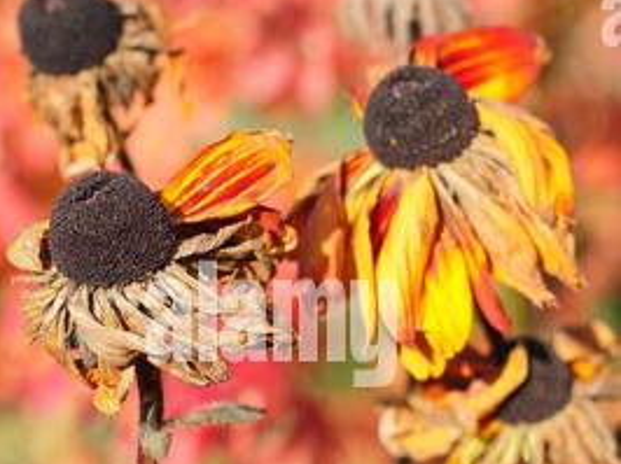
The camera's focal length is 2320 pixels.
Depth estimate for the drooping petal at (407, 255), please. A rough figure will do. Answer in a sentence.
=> That's 36cm.
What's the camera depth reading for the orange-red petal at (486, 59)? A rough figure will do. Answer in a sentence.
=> The orange-red petal at (486, 59) sits about 39cm away.
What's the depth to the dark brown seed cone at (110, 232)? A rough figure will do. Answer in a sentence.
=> I'd say 32cm.
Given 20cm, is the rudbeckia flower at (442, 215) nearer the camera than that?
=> no
